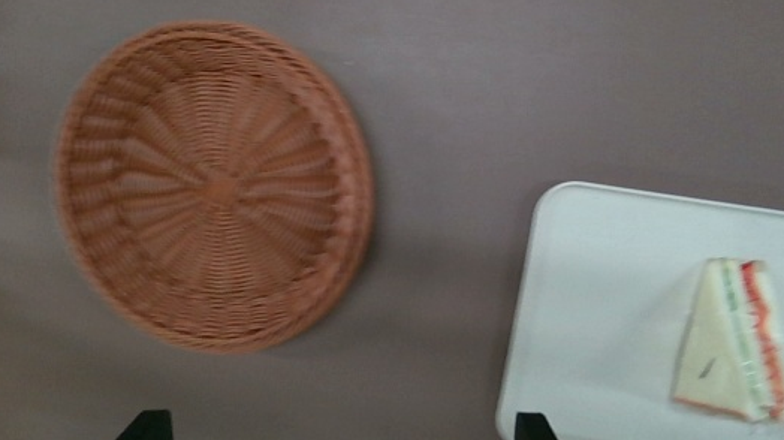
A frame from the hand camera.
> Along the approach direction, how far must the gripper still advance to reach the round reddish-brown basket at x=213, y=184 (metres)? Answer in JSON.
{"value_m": 0.399}
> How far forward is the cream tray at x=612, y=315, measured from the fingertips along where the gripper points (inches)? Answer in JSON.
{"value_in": 14.5}
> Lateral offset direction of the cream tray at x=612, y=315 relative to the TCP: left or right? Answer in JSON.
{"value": "right"}
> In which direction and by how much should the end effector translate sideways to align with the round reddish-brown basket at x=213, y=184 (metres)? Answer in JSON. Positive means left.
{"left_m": 0.155}
